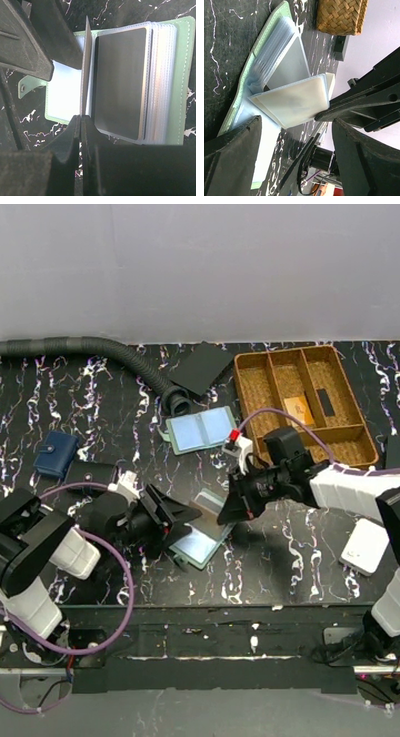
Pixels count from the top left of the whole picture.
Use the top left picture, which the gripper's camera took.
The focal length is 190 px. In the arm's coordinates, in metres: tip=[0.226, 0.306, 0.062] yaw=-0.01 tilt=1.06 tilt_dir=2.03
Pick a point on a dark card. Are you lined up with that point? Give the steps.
Dark card: at (120, 80)
Spot straight below the gripper: (98, 116)
Offset right in the image ≈ 0.022 m
Offset up in the image ≈ 0.031 m
Image right, in the arm's axes = (cos(yaw), sin(yaw)) = (cos(-0.01), sin(-0.01)) = (1.000, -0.010)
Image up, in the arm's axes = (-sin(yaw), cos(yaw)) = (0.010, 1.000)
Move = offset right × image right + offset up × image up = 0.022 × (1.000, -0.010) + 0.031 × (0.010, 1.000) = (0.022, 0.031) m
Target = tip + move = (0.226, 0.306) + (0.022, 0.031) = (0.248, 0.337) m
Length of the move = √(0.022² + 0.031²) = 0.038 m
Lined up (within 0.02 m)? 0.038 ≥ 0.02, so no
